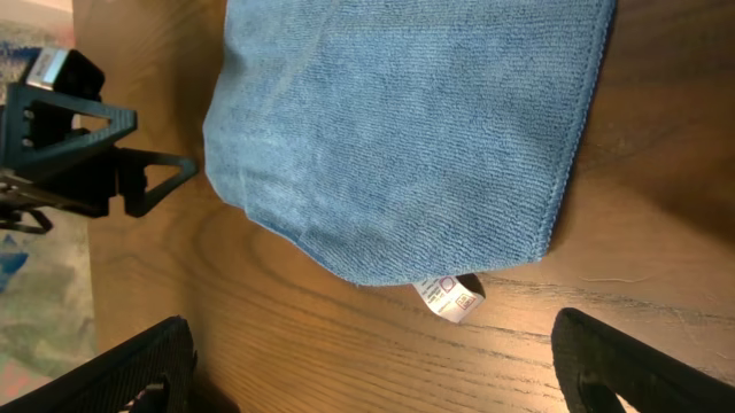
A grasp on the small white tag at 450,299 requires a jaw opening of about 24 mm.
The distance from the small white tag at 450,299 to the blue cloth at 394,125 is 94 mm.
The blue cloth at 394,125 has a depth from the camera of 200 mm.
